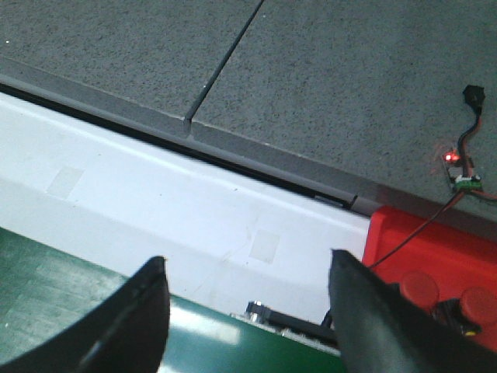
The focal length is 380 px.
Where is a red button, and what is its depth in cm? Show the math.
Position in the image: (478, 301)
Endpoints: (478, 287), (478, 324)
Apparent size = 324 − 287 = 37 px
Actual size ≈ 3.5 cm
Depth = focal length × actual size / apparent size = 380 × 3.5 / 37 = 35.9 cm
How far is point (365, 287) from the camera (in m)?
0.09
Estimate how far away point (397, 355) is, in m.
0.07
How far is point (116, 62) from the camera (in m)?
0.50
